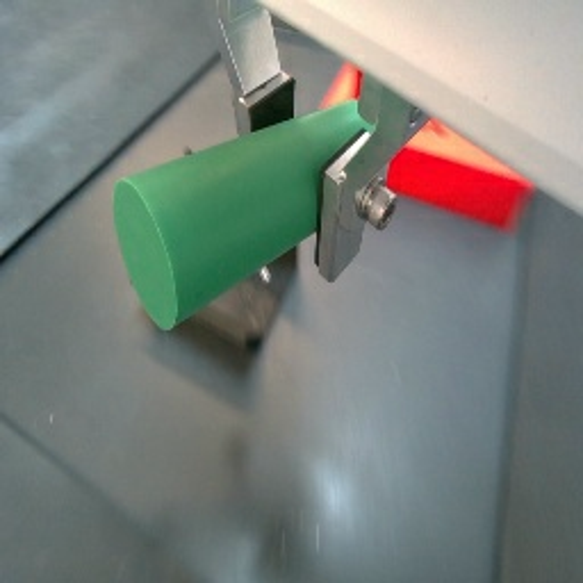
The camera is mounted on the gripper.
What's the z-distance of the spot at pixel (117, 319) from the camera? It's about 0.339 m away.
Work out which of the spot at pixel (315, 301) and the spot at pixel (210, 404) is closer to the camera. The spot at pixel (210, 404) is in front.
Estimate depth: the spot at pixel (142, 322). The camera is 0.337 m from the spot at pixel (142, 322).
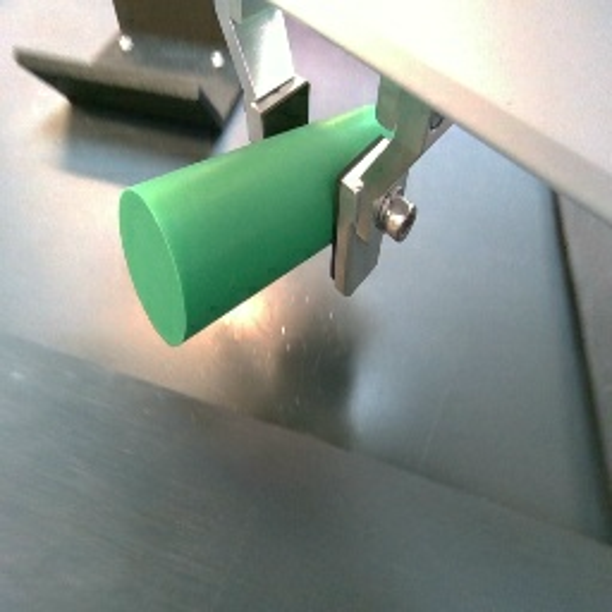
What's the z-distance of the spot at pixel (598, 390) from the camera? It's about 0.149 m away.
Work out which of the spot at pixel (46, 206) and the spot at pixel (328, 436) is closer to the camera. The spot at pixel (328, 436) is in front.
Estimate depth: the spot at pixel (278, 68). The camera is 0.126 m from the spot at pixel (278, 68).
